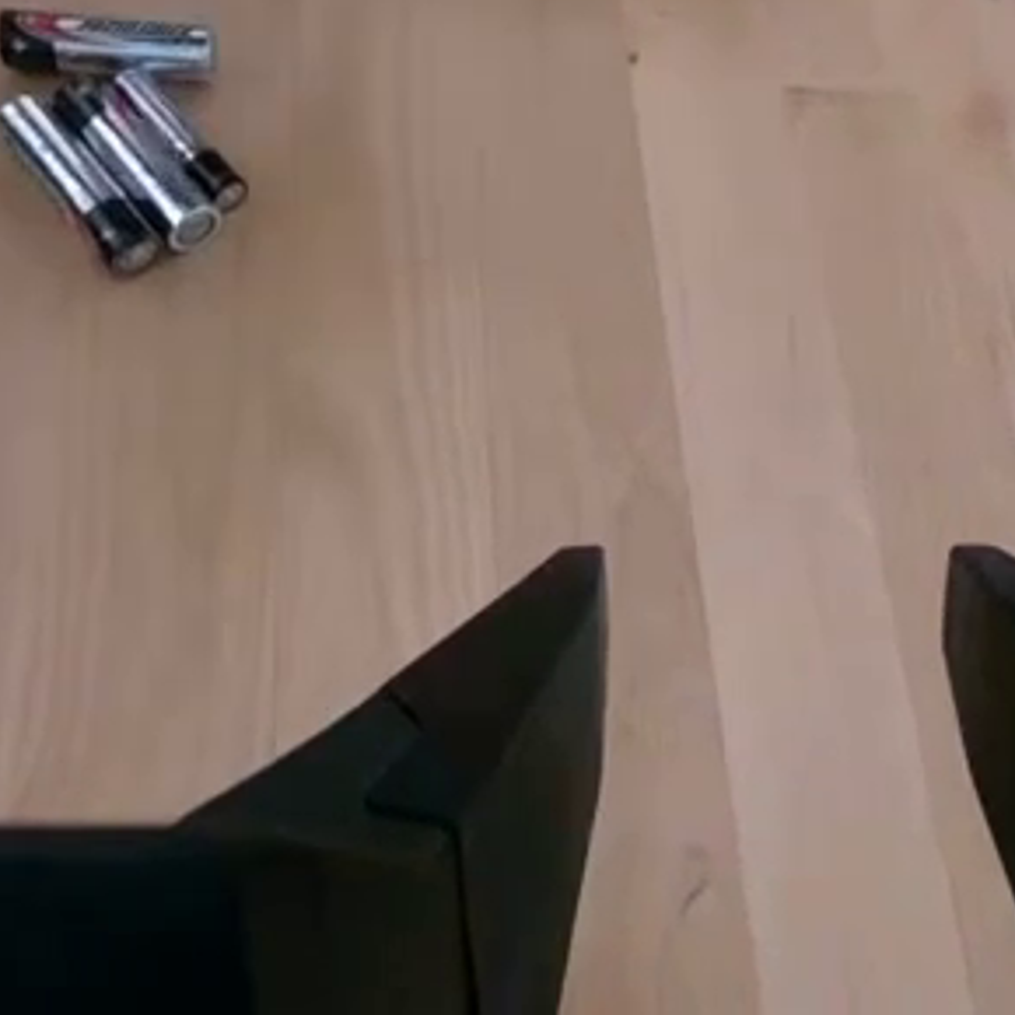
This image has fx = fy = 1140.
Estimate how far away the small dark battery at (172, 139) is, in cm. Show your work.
True span ~ 4.4 cm
Edge pixels: (119, 78), (234, 209)
Apparent span = sqrt((234 - 119)**2 + (209 - 78)**2) = 174 px
Depth = focal length * true span / apparent span = 1140 * 4.4 / 174 = 28.8 cm
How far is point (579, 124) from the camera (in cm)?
32.0
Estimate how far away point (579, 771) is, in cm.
9.1
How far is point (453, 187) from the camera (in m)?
0.300
